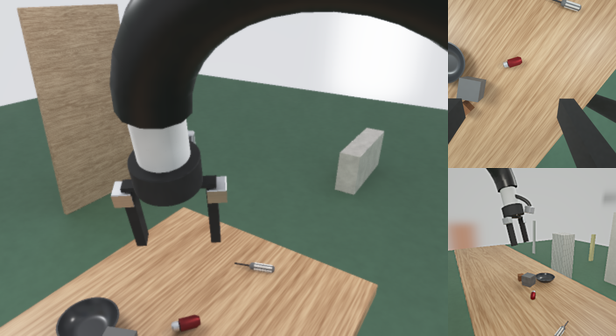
### Judging by depth only, is the plug at (512, 62) nearer to the viewer than the surface at (533, 153)? Answer yes or no.
yes

### At what distance from the camera does the surface at (531, 107) appear? [mm]
346 millimetres

### Can you tell if the surface at (497, 162) is closer to the camera than the screwdriver at (569, 5)? Answer yes or no.
no

### How far away does the block at (471, 89) sit from the point where this was shot? [mm]
272 millimetres

### Estimate depth: the surface at (512, 68). [mm]
326 millimetres

### Could you estimate how far the surface at (480, 117) is from the camera? [mm]
332 millimetres

